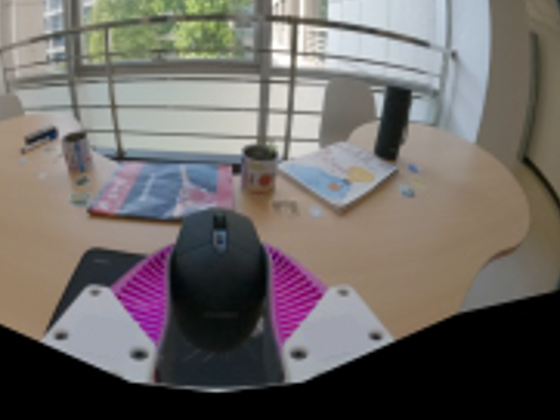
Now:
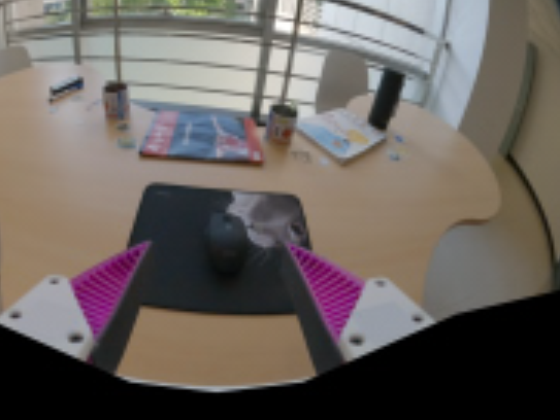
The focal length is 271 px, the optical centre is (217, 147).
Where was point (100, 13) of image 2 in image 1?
[94, 60]
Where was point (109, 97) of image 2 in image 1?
[68, 147]
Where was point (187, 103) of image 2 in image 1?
[187, 150]
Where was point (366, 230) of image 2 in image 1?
[367, 301]
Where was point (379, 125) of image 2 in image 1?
[387, 156]
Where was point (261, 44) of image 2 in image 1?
[260, 81]
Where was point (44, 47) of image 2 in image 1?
[39, 96]
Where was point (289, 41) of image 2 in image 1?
[288, 75]
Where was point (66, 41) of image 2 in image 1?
[62, 90]
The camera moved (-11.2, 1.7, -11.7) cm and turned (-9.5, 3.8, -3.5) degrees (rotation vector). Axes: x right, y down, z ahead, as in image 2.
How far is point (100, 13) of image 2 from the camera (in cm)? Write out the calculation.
In image 1: (94, 60)
Lens distortion: too large to triangulate
Depth: about 182.8 cm
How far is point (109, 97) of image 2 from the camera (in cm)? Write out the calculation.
In image 1: (68, 147)
Lens distortion: too large to triangulate
Depth: about 66.7 cm
